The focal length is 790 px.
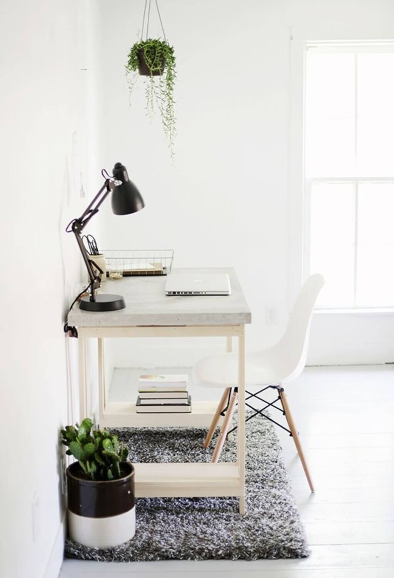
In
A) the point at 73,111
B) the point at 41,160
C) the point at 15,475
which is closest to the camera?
the point at 15,475

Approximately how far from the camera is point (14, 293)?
6.34 feet

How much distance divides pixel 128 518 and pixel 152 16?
123 inches

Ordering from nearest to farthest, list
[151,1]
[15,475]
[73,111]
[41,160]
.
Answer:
[15,475] < [41,160] < [73,111] < [151,1]

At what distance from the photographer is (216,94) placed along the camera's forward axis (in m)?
4.72

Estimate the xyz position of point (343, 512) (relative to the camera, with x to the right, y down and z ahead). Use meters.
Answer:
(0.54, 0.83, 2.93)

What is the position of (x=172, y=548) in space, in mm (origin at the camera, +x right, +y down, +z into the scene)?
(-81, 867, 2633)

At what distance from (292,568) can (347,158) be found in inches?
117

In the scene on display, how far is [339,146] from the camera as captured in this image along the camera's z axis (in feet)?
16.0

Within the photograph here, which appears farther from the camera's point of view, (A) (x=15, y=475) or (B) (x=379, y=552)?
(B) (x=379, y=552)

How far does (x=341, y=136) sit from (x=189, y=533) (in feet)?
9.64

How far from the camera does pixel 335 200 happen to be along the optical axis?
4.95 metres

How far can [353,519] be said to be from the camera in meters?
2.87

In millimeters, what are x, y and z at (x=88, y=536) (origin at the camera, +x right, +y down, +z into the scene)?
(-360, 821, 2621)

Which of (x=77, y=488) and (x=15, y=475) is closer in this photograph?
(x=15, y=475)

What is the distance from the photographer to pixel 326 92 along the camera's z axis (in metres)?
4.84

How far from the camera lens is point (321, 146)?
16.0 ft

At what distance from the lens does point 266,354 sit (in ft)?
11.3

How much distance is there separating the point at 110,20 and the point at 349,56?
1.46m

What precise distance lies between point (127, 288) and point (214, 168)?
180 centimetres

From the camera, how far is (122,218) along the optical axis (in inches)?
188

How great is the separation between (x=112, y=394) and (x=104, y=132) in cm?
154
